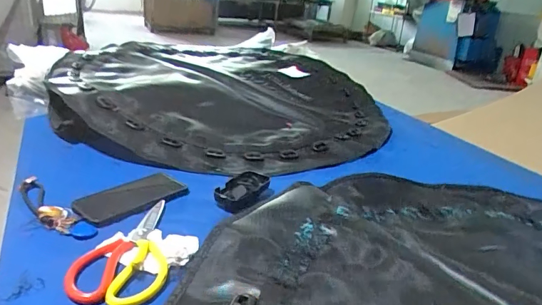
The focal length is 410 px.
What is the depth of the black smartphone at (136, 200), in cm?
64.4
